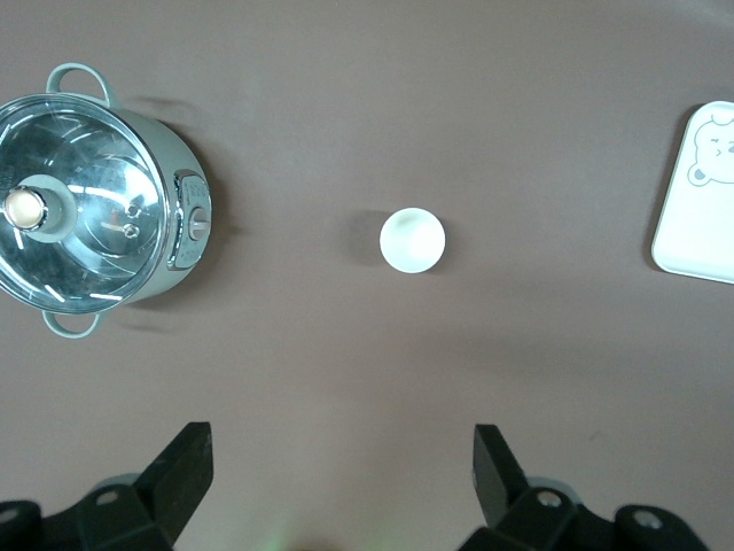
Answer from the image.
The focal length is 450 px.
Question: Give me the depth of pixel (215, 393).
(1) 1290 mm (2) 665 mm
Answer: (2)

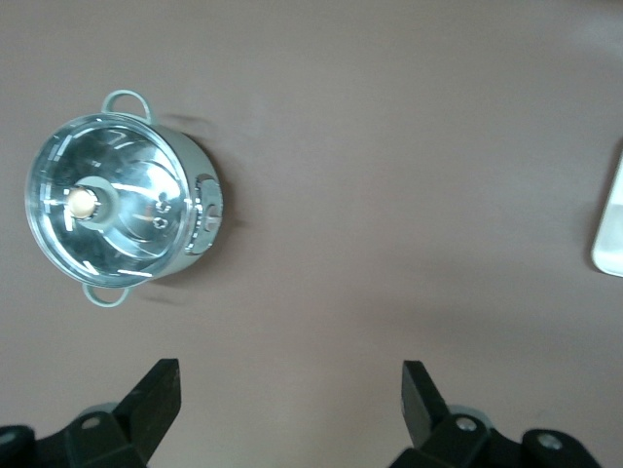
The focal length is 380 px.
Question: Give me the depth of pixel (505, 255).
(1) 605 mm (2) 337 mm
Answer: (1)

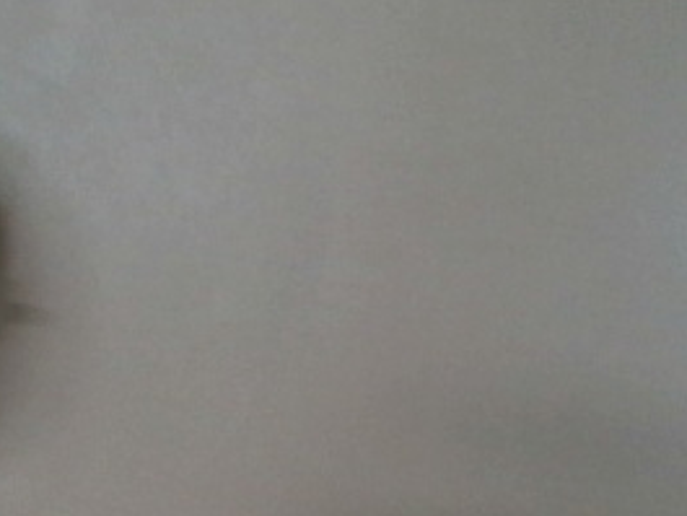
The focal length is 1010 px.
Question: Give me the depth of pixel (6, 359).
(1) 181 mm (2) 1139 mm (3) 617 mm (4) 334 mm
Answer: (3)

